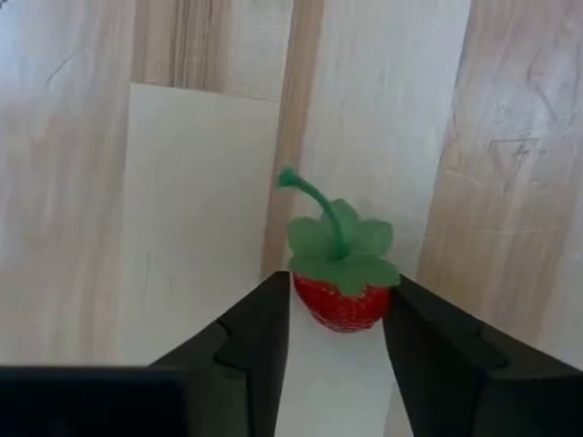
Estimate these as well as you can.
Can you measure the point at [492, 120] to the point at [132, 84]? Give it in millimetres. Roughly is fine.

98

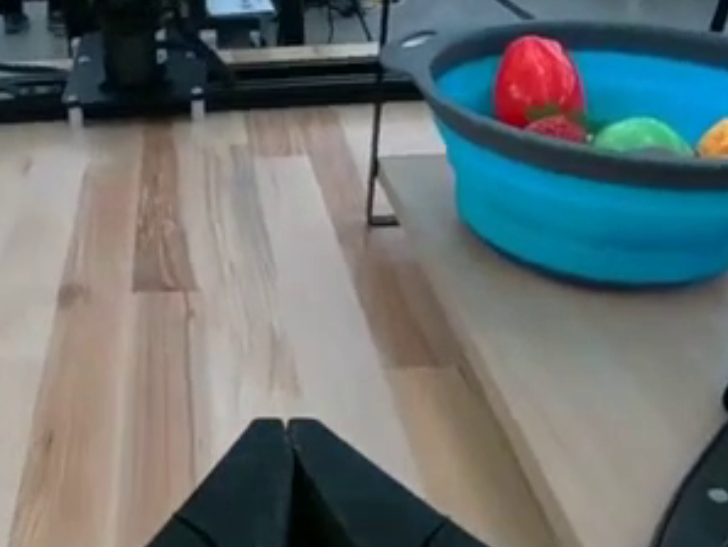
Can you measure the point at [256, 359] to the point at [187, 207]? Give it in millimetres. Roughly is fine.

181

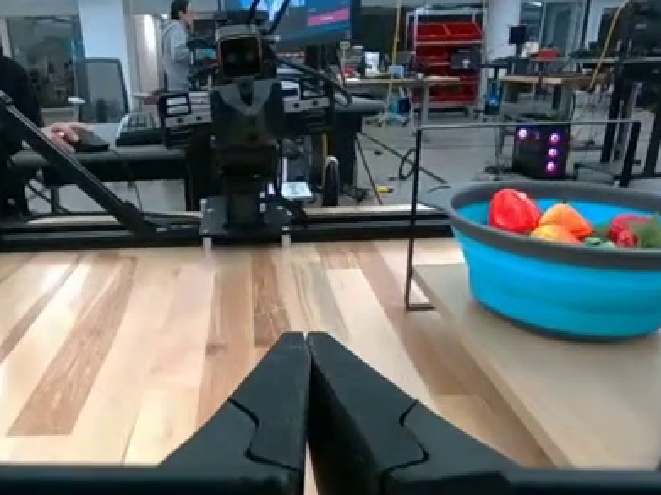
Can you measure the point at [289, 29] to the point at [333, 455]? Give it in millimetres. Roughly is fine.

1159

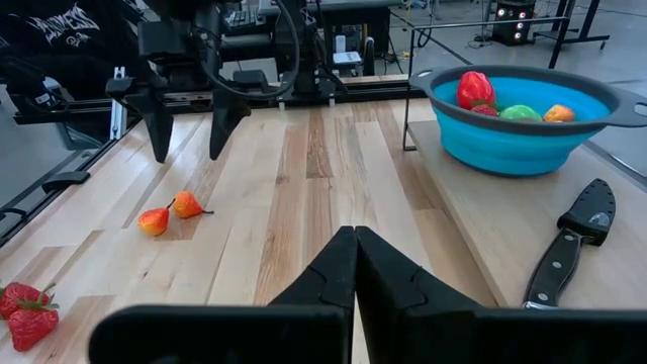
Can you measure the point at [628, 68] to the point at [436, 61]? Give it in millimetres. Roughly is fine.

1731

